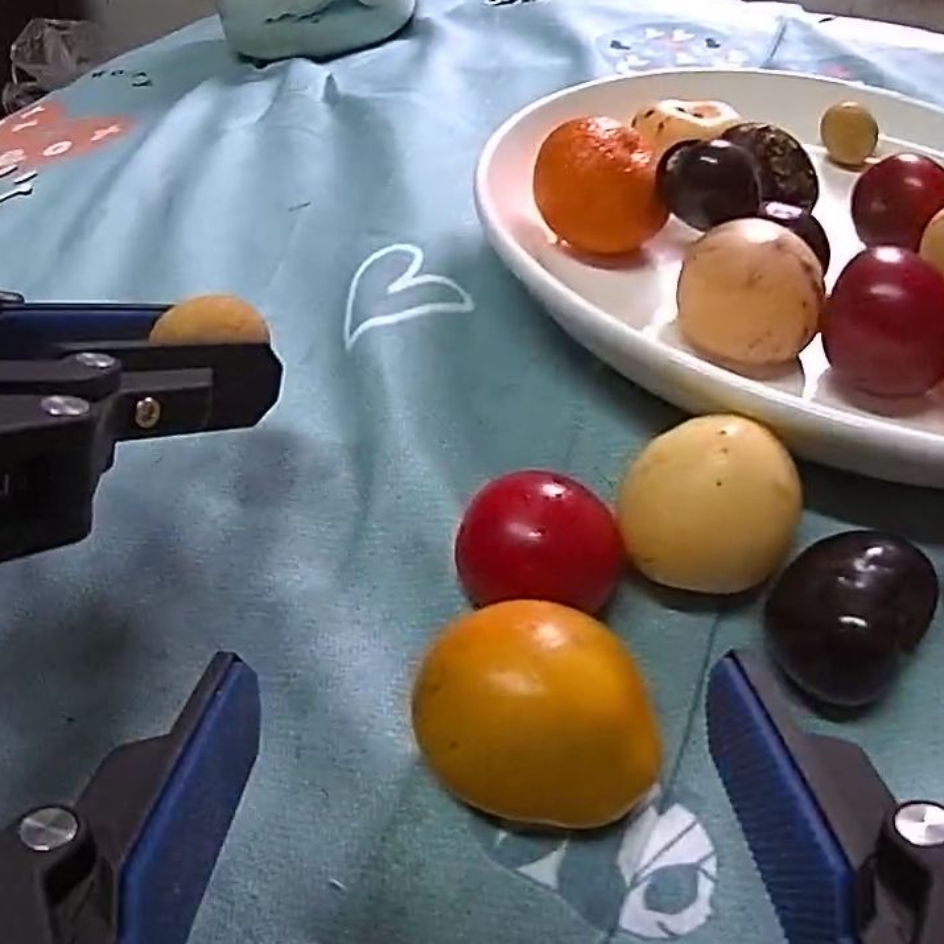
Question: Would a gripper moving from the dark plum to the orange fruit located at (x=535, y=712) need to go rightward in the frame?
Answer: no

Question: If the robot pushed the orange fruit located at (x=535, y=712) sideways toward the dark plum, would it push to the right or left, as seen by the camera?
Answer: right

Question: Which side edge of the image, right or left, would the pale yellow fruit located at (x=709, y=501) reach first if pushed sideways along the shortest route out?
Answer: right

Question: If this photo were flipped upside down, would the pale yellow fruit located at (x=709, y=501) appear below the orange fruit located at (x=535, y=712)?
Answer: yes

